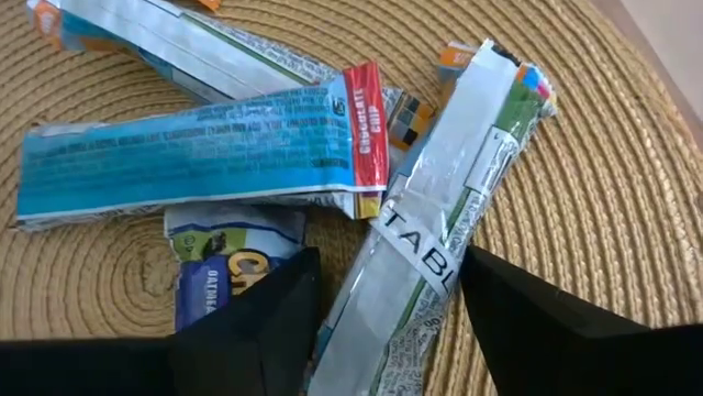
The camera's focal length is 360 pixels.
Out of point (639, 58) and point (277, 322), which one is the farther away?
=> point (639, 58)
How far is point (333, 297) from me, looking through this camera (cm)? Round it. Digits only.
=> 11
How much distance separates the camera from point (96, 106) (cm)? Round it. Digits only.
=> 13
Let me know the depth of point (472, 186). Answer in cm. Round it. Digits only.
=> 10
how far away is point (511, 185) from the camera in this shot
Answer in cm. Round it. Digits only.
=> 12
